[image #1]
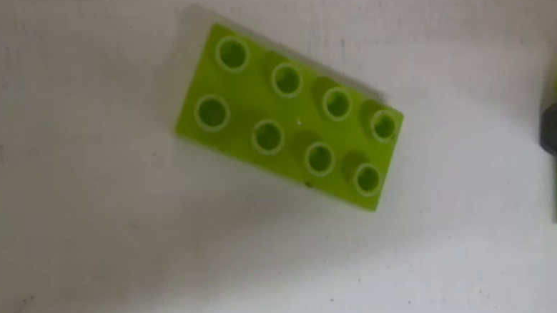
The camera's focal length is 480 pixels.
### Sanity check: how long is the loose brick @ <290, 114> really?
about 63 mm

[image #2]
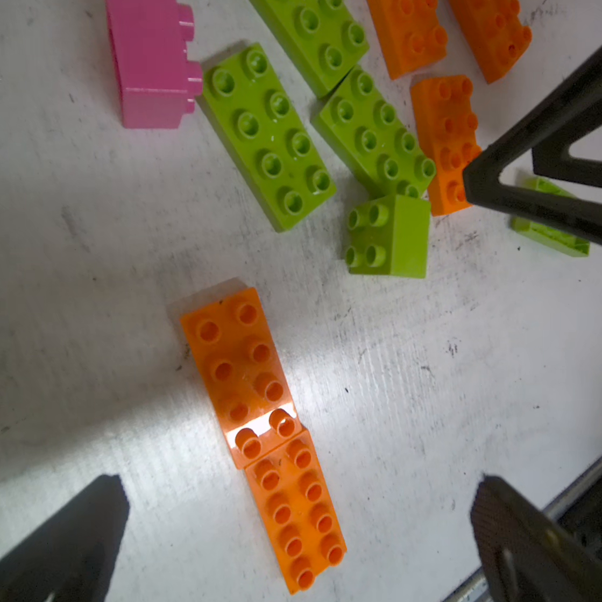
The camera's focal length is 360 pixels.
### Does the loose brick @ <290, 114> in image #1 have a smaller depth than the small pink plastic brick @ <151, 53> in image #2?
no

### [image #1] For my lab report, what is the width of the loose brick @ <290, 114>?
about 33 mm

